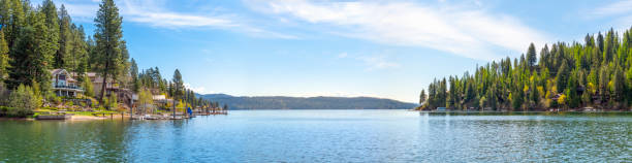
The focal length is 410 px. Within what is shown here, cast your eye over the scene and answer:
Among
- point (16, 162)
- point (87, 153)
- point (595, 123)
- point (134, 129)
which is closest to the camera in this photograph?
point (16, 162)

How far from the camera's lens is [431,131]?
61.8 meters

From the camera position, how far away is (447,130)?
63.3 m

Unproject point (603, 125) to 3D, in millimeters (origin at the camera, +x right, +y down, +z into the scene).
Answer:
(48181, 7353, 69312)

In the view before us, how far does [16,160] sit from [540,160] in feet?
121

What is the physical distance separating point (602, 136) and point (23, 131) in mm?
68102

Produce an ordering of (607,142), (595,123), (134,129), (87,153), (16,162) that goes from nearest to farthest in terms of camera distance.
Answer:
1. (16,162)
2. (87,153)
3. (607,142)
4. (134,129)
5. (595,123)

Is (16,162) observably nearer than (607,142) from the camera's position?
Yes

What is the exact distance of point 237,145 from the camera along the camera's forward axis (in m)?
40.8

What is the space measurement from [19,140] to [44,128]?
58.8 feet

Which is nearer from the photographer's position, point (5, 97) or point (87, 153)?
point (87, 153)

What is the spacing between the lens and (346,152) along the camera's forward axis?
35594 mm

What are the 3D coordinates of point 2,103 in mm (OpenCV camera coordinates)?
(-59655, 4226, 78750)

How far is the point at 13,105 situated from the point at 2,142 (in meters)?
45.8

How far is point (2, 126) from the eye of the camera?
57938 millimetres

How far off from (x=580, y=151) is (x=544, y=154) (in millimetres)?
3960

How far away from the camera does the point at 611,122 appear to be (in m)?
78.2

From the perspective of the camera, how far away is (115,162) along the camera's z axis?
28.3 m

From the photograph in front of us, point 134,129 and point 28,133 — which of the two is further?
point 134,129

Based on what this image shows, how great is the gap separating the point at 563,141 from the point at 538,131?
1603 cm

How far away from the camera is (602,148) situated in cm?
3688

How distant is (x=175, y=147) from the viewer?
3872 cm

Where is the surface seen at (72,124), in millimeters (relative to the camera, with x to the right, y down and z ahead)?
(-38832, 6843, 66062)
